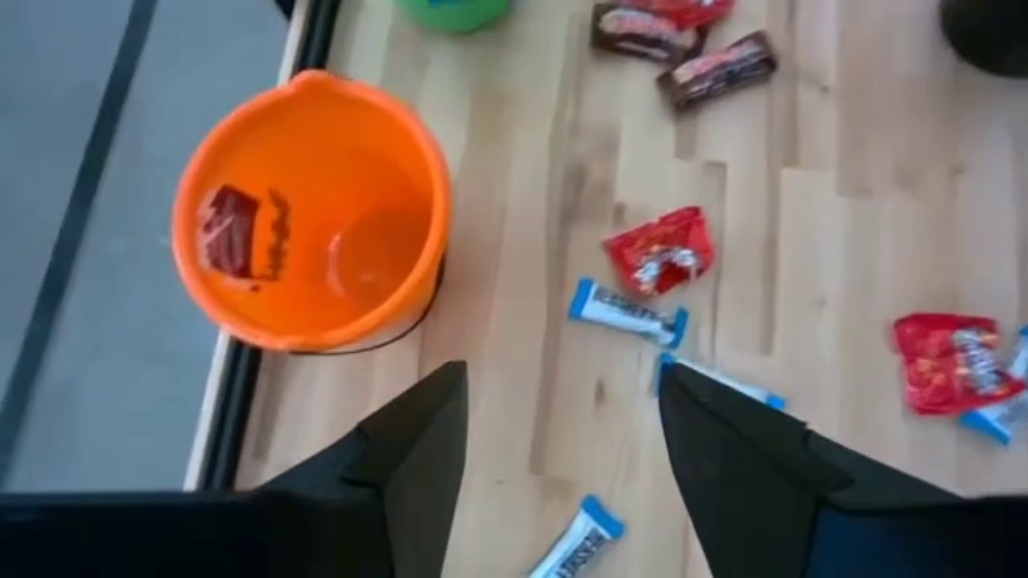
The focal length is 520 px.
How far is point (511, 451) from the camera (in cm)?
39.6
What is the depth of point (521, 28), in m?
0.464
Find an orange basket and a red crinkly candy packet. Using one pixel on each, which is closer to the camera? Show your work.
Orange basket: pixel (312, 215), depth ≈ 40.5 cm
Red crinkly candy packet: pixel (948, 344), depth ≈ 36.5 cm
Depths: 36.5 < 40.5
Closer: red crinkly candy packet
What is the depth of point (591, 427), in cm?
39.5
